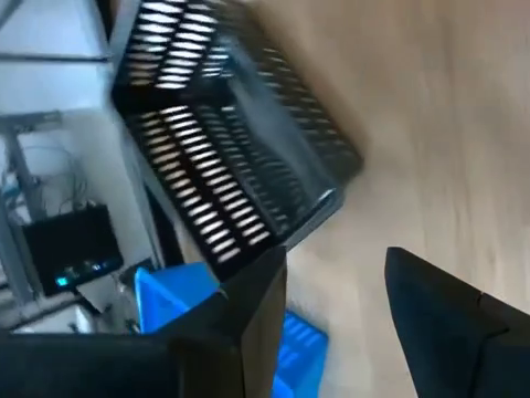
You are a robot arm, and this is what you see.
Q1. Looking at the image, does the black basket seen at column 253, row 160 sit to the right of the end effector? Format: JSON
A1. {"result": false}

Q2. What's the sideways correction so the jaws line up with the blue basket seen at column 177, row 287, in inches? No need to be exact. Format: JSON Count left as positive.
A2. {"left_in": 4}

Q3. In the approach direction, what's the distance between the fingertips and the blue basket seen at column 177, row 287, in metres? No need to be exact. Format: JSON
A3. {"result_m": 0.13}

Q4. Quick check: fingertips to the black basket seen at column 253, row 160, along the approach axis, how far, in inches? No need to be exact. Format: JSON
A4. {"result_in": 6}

